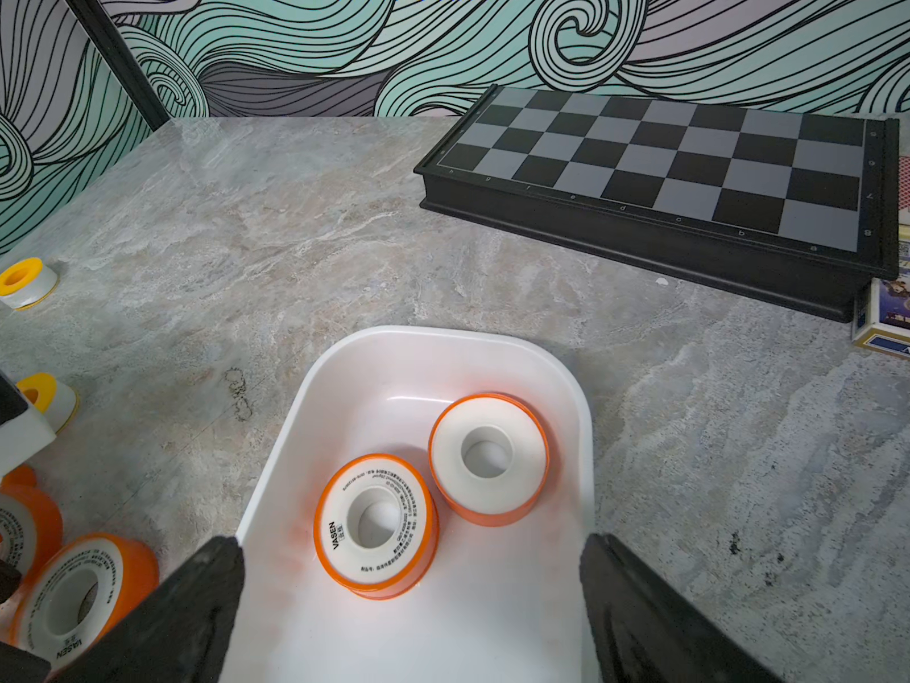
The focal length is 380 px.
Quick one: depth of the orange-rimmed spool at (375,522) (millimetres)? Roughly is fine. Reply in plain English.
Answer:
231 millimetres.
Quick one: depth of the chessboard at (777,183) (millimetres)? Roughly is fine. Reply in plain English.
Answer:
294 millimetres.
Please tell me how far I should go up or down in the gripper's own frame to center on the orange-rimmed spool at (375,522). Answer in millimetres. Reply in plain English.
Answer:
You'd move 108 millimetres down.
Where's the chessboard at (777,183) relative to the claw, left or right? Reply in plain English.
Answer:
Right for the chessboard at (777,183).
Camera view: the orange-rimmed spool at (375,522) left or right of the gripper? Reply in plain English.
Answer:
Confirmed: left.
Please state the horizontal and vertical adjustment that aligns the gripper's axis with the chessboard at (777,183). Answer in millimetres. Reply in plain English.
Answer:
It's 283 millimetres right and 55 millimetres up.
